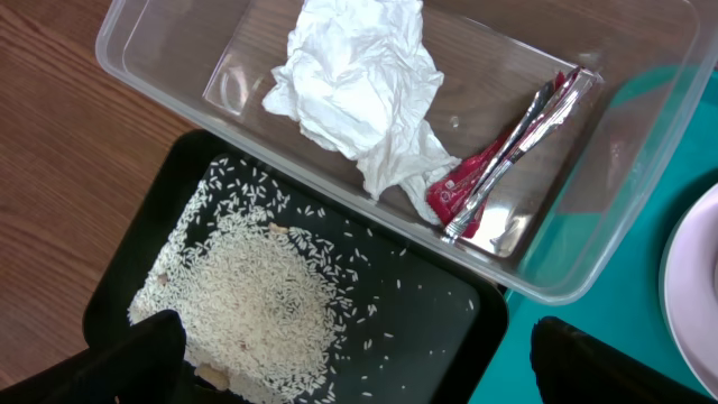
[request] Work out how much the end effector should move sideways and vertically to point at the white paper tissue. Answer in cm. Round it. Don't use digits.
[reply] Right zero centimetres, up four centimetres.
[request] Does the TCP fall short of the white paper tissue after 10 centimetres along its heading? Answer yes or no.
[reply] Yes.
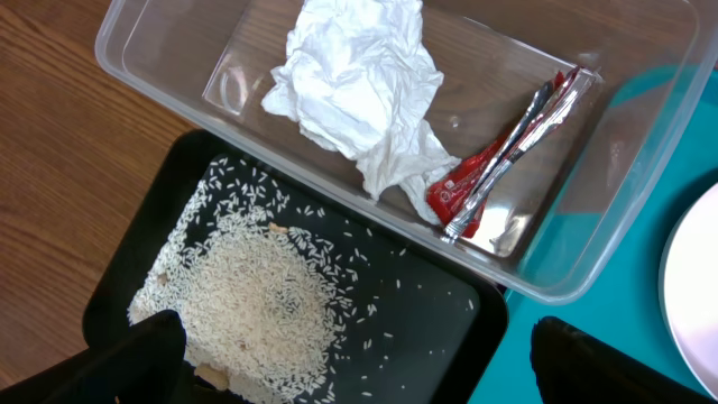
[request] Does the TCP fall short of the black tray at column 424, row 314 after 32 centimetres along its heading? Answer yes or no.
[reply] No.
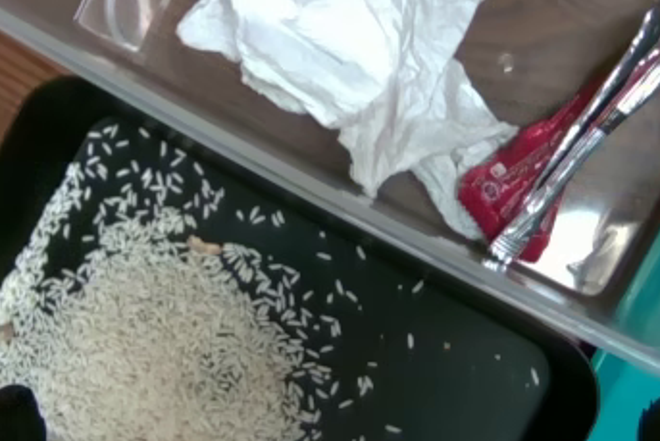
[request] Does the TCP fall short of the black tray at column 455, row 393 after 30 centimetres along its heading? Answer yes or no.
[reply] No.
